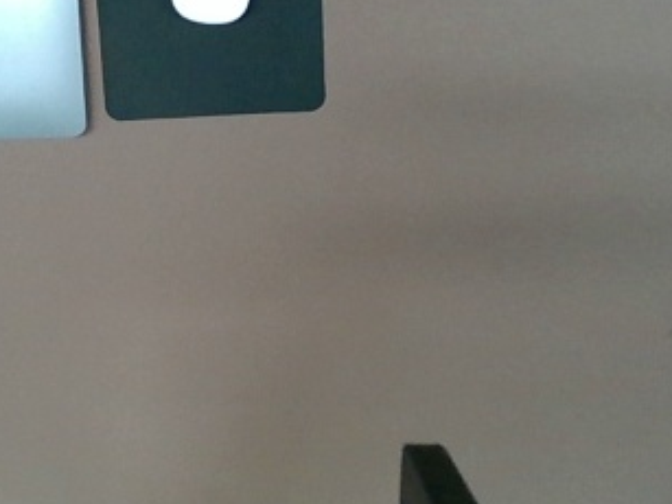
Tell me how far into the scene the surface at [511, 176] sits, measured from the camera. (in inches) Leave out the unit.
26.1
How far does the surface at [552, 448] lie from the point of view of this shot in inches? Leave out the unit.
29.1
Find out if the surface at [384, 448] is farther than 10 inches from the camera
yes
